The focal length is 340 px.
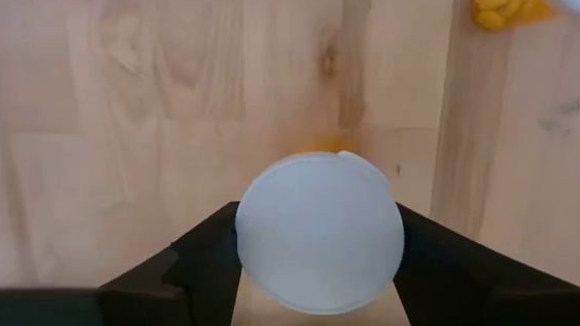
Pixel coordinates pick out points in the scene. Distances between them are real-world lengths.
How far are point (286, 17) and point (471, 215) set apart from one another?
136 mm

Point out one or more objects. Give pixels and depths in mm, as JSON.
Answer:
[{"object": "white-capped bottle", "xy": [319, 231], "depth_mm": 90}]

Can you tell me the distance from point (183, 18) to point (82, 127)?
0.083m

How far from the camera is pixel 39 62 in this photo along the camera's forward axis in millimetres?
173

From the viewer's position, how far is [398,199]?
17.5 centimetres

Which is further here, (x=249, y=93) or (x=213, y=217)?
(x=249, y=93)

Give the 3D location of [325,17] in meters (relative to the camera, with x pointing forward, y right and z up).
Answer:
(0.155, 0.016, 0.068)

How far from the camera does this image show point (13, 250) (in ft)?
0.678

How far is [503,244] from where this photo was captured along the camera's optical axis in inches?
6.93

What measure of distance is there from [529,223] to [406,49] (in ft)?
0.355

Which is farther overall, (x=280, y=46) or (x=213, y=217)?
(x=280, y=46)

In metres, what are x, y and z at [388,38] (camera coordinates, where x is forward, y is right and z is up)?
(0.155, 0.046, 0.057)

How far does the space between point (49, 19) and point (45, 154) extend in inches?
2.92

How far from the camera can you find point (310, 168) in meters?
0.089

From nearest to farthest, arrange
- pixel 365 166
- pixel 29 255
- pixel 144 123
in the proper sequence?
pixel 365 166
pixel 144 123
pixel 29 255

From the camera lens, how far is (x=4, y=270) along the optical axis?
0.211 m

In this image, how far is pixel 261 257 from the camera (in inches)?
3.62

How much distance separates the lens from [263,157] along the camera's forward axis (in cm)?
17.5
